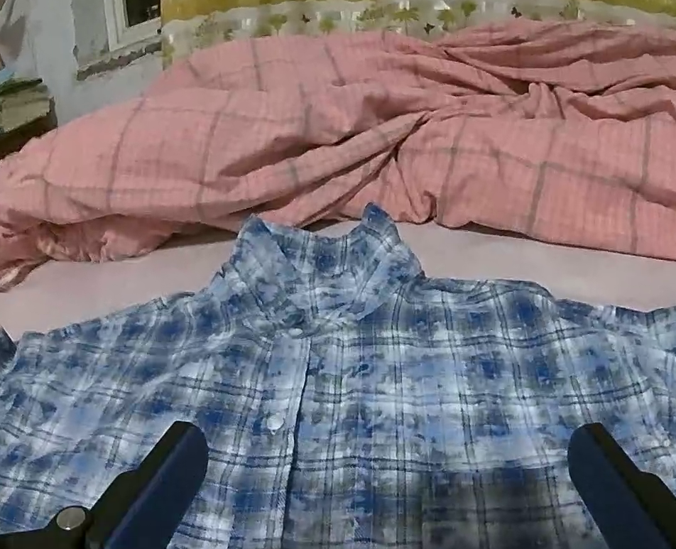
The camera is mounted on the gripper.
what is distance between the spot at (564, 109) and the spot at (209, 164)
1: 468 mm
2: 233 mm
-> 1: 468 mm
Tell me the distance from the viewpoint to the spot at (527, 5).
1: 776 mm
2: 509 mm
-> 1: 776 mm
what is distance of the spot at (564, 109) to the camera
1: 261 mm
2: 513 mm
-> 2: 513 mm
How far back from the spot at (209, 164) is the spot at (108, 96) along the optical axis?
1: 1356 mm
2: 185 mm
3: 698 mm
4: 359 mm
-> 3: 698 mm
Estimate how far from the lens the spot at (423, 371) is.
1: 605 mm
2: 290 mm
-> 2: 290 mm
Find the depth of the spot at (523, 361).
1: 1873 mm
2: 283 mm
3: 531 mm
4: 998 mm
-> 2: 283 mm
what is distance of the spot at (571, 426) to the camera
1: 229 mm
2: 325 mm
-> 1: 229 mm
